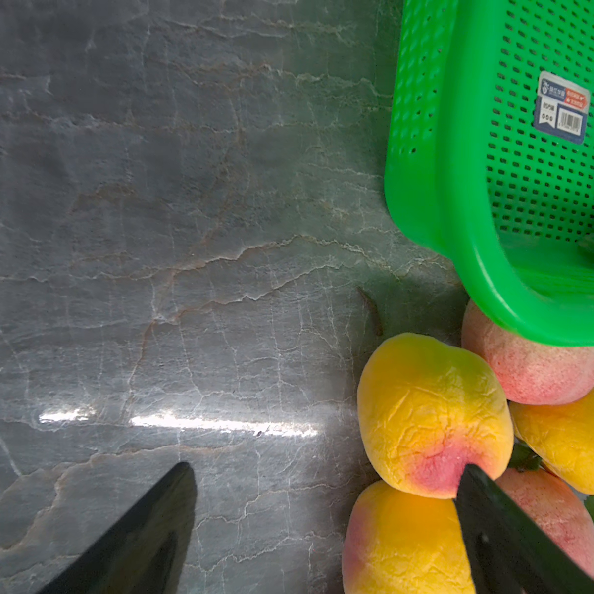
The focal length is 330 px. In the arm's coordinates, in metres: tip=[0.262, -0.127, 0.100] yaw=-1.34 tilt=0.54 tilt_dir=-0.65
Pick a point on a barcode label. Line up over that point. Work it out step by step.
Barcode label: at (562, 108)
Spot straight below the gripper: (248, 372)
Offset right in the picture ≈ 0.222 m
Offset up in the picture ≈ 0.152 m
Picture right, in the arm's axes = (cos(yaw), sin(yaw)) = (cos(-1.34), sin(-1.34)) = (0.229, -0.973)
Picture up, in the arm's axes = (-sin(yaw), cos(yaw)) = (0.973, 0.229)
Move = offset right × picture right + offset up × picture up = 0.222 × (0.229, -0.973) + 0.152 × (0.973, 0.229) = (0.199, -0.181) m
Goal = tip + move = (0.262, -0.127) + (0.199, -0.181) = (0.461, -0.308) m
Length of the move = √(0.199² + (-0.181)²) = 0.269 m
Lined up to begin with (within 0.02 m)? 0.269 ≥ 0.02, so no
